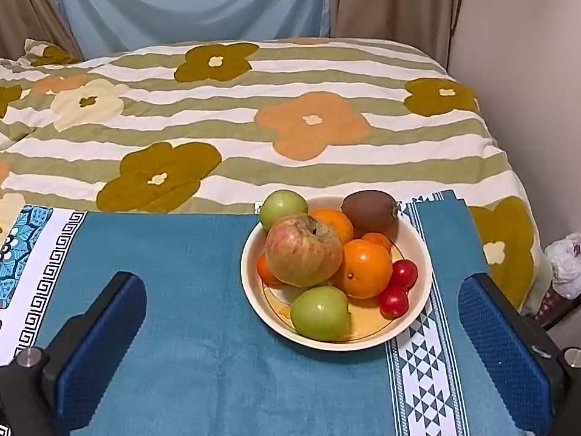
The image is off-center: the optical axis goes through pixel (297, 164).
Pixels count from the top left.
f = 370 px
xyz of the big red-yellow apple relative to the camera, in centimeters, axes x right, y down, z forward.
Answer:
(0.3, 7.3, 31.8)
In the camera's frame, with x right, y down, z forward, what is the (x, y, z) position of the brown kiwi in centimeters?
Answer:
(7.7, 4.3, 40.2)
